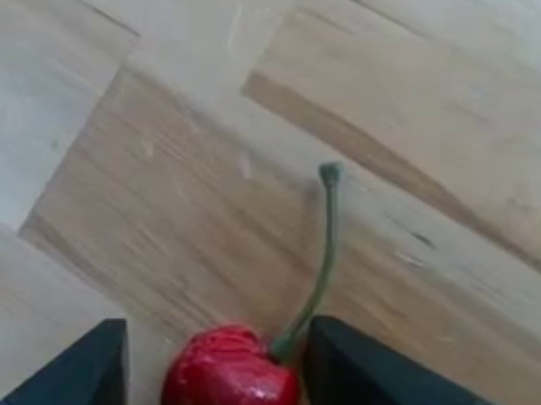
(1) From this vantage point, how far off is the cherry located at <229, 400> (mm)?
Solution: Around 100 millimetres.
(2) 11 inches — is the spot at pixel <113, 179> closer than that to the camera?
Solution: yes
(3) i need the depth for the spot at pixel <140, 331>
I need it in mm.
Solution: 112 millimetres.
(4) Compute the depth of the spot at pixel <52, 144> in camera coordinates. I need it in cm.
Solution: Its depth is about 11.5 centimetres.
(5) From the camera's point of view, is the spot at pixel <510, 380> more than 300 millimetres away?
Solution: no
